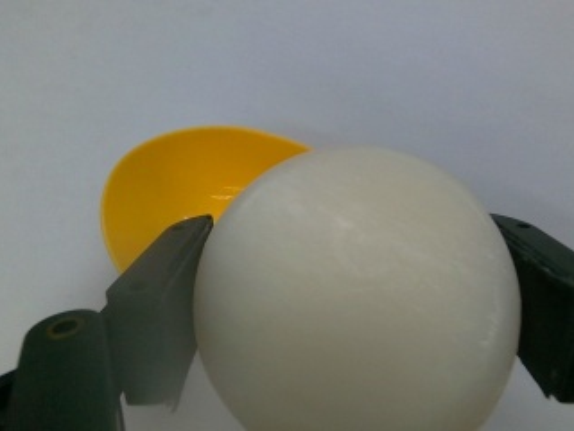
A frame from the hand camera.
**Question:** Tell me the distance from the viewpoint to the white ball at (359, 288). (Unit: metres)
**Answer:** 0.068 metres.

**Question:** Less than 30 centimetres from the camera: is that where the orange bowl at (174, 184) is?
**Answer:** Yes.

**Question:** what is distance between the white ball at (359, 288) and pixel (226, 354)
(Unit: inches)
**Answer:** 1.1 inches.

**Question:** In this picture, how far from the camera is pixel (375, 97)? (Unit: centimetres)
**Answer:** 20.9 centimetres.

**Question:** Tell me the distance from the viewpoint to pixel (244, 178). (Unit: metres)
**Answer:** 0.164 metres.

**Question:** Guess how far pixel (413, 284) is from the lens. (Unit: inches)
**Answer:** 2.7 inches.

